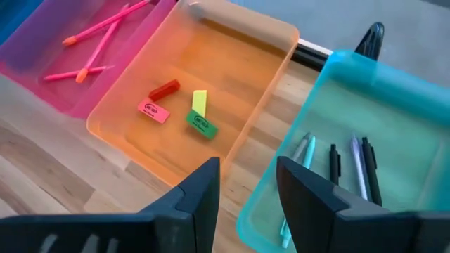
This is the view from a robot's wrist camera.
Which side is the mint bin at x=393, y=77 on compared to the erasers at x=155, y=110 in the image, right or left?
Answer:
right
what vertical direction in the picture gets the gripper closer to the mint bin at x=393, y=77, down or up?
Answer:
up
